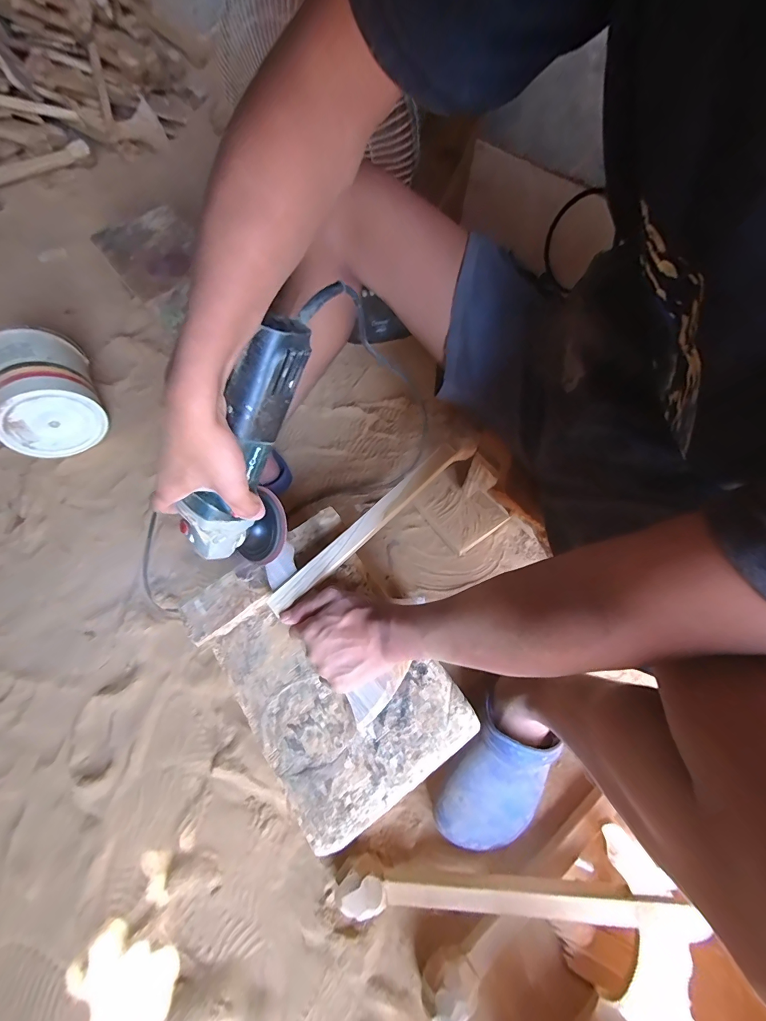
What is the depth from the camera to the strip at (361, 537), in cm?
50.7
